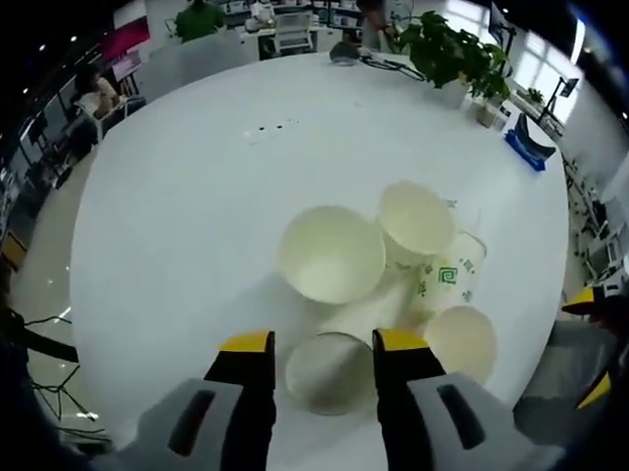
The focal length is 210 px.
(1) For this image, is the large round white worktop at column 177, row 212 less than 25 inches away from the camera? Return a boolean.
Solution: true
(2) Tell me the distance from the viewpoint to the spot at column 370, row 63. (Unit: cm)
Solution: about 64.7 centimeters
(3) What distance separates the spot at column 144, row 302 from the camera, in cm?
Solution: about 19.2 centimeters
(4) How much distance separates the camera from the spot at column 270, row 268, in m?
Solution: about 0.221 meters
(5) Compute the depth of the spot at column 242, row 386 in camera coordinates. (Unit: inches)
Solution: about 2.3 inches
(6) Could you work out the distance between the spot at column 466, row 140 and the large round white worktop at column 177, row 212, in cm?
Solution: about 60.2 centimeters
